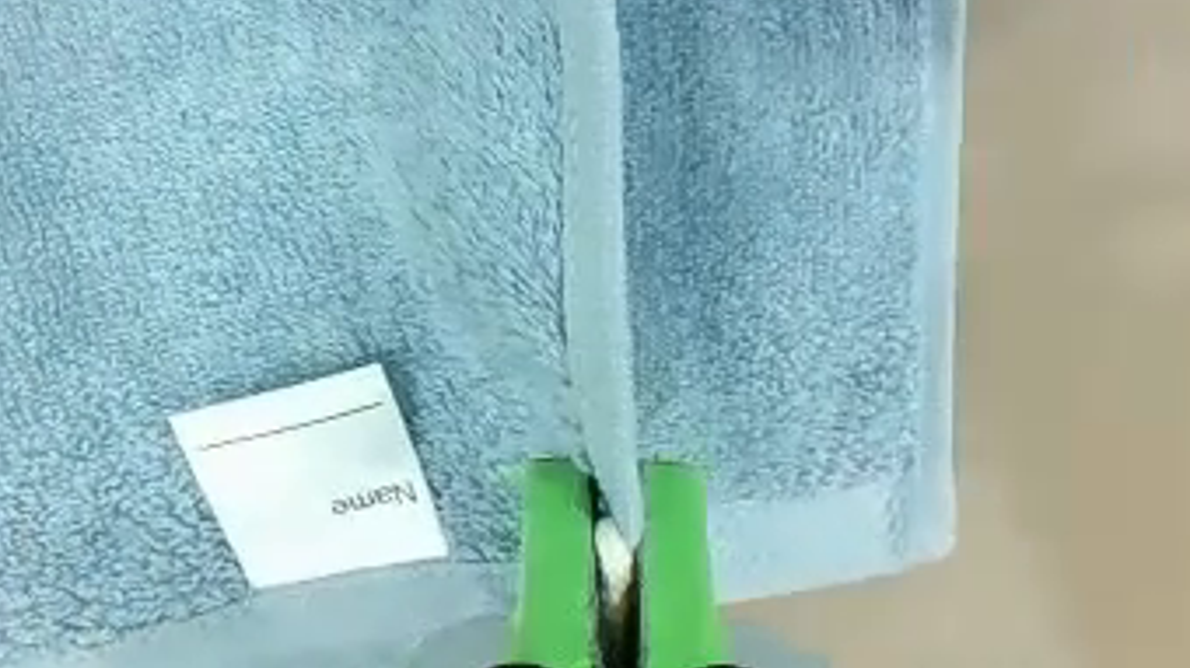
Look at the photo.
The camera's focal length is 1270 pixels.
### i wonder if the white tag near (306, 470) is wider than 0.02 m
yes

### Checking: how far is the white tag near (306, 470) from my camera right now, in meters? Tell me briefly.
Maybe 0.179 m.

